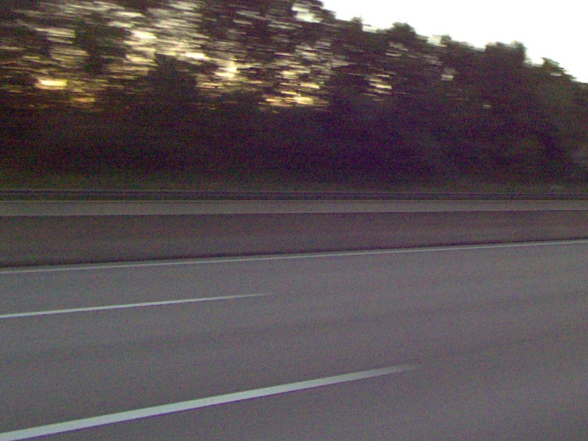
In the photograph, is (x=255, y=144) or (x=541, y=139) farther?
(x=541, y=139)

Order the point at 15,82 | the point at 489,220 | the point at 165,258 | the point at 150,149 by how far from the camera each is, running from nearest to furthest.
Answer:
1. the point at 165,258
2. the point at 489,220
3. the point at 15,82
4. the point at 150,149

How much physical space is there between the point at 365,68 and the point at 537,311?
42.0 meters

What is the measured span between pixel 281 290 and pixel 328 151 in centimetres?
3233

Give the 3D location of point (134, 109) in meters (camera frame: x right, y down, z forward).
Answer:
(-9.19, -6.33, 36.39)

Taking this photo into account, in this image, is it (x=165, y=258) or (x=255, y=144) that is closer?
(x=165, y=258)

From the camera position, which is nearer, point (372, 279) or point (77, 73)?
point (372, 279)

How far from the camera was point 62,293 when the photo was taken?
8.33 metres

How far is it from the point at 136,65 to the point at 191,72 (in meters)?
3.20

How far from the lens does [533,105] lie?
4792 centimetres

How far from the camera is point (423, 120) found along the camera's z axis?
44.5 metres

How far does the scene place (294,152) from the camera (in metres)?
40.4

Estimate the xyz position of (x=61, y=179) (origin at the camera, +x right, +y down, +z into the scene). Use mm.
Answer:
(-12085, -2153, 33401)

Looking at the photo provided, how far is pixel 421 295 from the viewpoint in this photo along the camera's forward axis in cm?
791

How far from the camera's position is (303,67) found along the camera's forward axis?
150 feet

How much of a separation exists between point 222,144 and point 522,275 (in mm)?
30251

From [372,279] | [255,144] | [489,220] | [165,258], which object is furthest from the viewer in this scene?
[255,144]

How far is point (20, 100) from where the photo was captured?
33345 millimetres

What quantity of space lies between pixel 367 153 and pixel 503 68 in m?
15.8

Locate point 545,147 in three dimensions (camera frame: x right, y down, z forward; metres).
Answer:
(22.65, -6.28, 50.73)

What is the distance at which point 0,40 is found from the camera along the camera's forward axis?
35.4m

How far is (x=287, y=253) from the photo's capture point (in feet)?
41.7

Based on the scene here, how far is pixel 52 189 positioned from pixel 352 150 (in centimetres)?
1918
